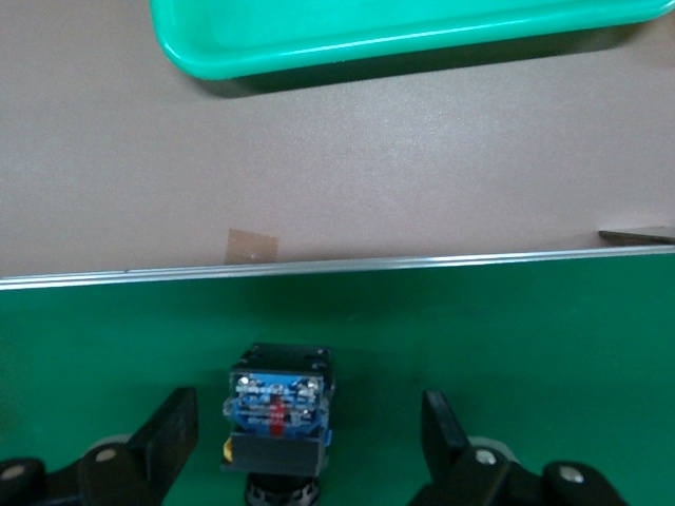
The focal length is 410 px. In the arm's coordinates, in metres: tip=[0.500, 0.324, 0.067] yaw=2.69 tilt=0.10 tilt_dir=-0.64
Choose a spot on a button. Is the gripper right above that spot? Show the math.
Button: pixel (276, 410)
Where the gripper would land: (313, 403)
Gap right in the picture ≈ -0.009 m
Gap up in the picture ≈ 0.008 m
Picture right, in the arm's axes = (cos(yaw), sin(yaw)) = (cos(2.69), sin(2.69)) = (-0.900, 0.436)
Picture up, in the arm's axes = (-sin(yaw), cos(yaw)) = (-0.436, -0.900)
Move = gap right × picture right + gap up × picture up = -0.009 × (-0.900, 0.436) + 0.008 × (-0.436, -0.900) = (0.005, -0.011) m
Goal = tip + move = (0.500, 0.324) + (0.005, -0.011) = (0.505, 0.313) m
Length of the move = √(0.005² + (-0.011)²) = 0.012 m
Lined up (within 0.02 m)? 0.012 < 0.02, so yes
